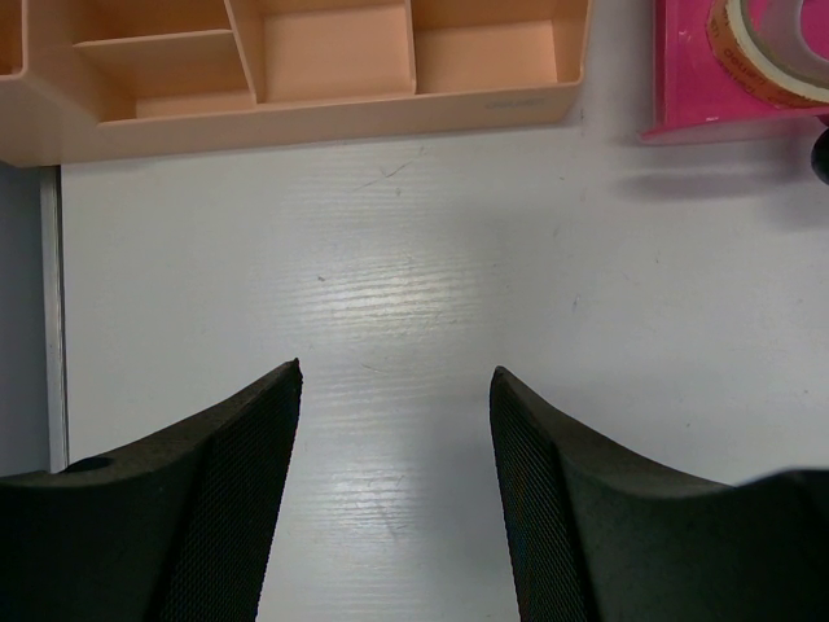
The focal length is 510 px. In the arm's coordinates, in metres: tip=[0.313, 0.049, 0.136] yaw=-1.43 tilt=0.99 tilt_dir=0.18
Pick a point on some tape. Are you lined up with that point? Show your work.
Tape: pixel (770, 61)
Spot straight below the gripper: (418, 371)
Gap right in the picture ≈ 0.152 m
Gap up in the picture ≈ 0.133 m
Picture right, in the arm's axes = (cos(yaw), sin(yaw)) = (cos(-1.43), sin(-1.43)) = (0.140, -0.990)
Picture up, in the arm's axes = (-sin(yaw), cos(yaw)) = (0.990, 0.140)
Move = gap right × picture right + gap up × picture up = 0.152 × (0.140, -0.990) + 0.133 × (0.990, 0.140) = (0.153, -0.132) m
Target = tip + move = (0.313, 0.049) + (0.153, -0.132) = (0.466, -0.083) m
Length of the move = √(0.153² + (-0.132)²) = 0.202 m
Lined up (within 0.02 m)? 0.202 ≥ 0.02, so no
